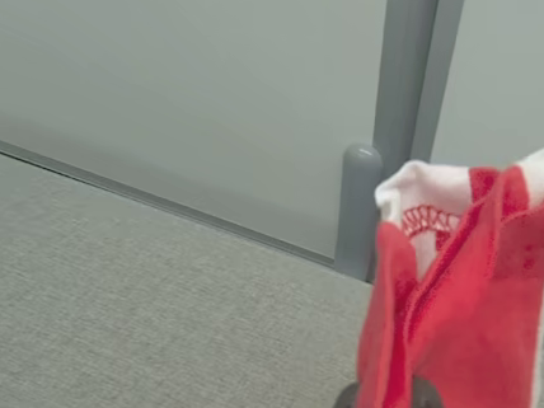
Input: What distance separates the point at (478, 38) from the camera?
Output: around 500 millimetres
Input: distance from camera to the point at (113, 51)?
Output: around 737 millimetres
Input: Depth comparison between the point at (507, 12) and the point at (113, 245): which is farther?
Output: the point at (507, 12)
